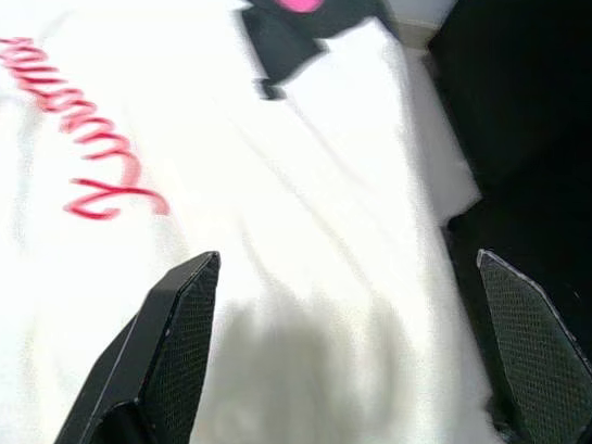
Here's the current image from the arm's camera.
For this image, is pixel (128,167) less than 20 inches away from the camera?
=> yep
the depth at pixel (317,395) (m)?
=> approx. 0.21 meters
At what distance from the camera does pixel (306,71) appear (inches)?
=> approx. 12 inches
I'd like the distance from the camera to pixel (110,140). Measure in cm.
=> approx. 25 centimeters
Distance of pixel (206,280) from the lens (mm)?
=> approx. 104 millimeters
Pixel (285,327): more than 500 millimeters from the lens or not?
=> nope
